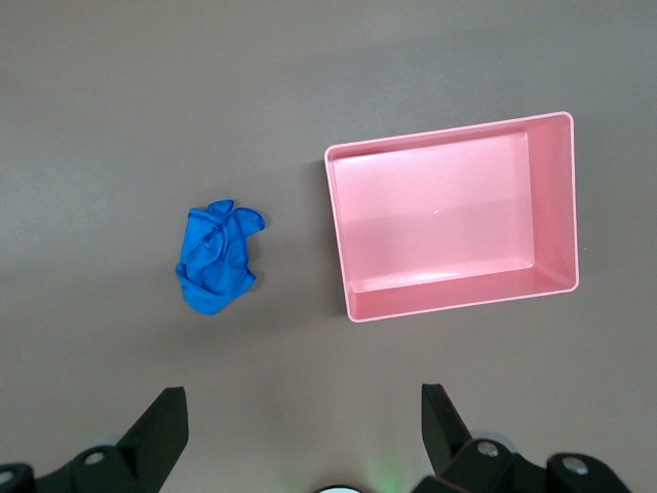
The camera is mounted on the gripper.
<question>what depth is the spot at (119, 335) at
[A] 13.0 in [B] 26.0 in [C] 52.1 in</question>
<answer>B</answer>
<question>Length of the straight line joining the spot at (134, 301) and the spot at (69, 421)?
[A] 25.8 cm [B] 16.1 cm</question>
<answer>A</answer>
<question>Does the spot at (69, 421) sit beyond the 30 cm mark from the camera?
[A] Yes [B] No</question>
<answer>A</answer>
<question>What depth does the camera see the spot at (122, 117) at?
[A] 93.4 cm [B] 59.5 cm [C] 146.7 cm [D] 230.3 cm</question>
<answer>B</answer>
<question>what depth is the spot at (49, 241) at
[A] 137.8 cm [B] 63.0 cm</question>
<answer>B</answer>
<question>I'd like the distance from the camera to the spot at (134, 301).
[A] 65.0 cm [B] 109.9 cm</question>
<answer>A</answer>
